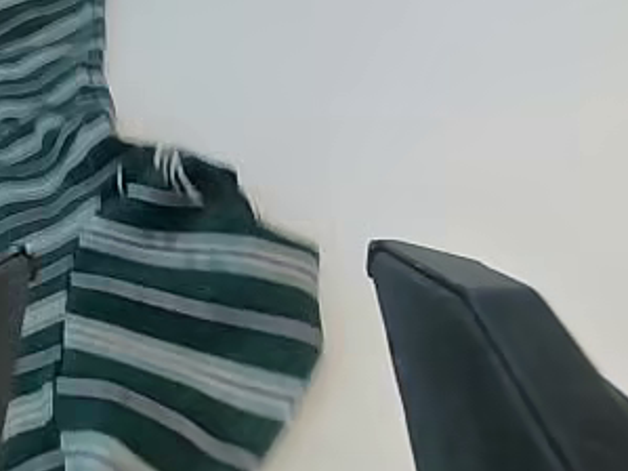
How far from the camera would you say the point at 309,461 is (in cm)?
15.8

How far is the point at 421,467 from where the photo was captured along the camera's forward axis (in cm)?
9.0

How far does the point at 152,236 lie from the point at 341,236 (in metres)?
0.061

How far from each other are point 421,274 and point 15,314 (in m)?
0.058

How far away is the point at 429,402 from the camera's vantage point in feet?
0.281

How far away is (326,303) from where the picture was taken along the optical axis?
0.188 m

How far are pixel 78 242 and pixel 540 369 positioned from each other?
7.09 inches

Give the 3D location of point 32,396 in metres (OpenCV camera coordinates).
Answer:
(-0.086, 0.050, 0.183)

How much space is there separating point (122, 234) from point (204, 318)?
46 millimetres

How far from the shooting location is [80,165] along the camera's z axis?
0.817ft

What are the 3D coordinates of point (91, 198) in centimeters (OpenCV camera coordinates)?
(-8.5, -1.4, 23.3)

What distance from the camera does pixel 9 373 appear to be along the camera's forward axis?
0.273ft

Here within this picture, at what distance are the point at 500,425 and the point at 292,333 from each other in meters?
0.116

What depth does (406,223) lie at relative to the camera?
0.659 feet

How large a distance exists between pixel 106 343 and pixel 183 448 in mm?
41

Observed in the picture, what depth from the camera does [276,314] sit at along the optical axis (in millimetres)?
184

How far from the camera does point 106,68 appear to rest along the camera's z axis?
29.1 centimetres

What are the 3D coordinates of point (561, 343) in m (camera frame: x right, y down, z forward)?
(0.025, 0.011, 0.071)
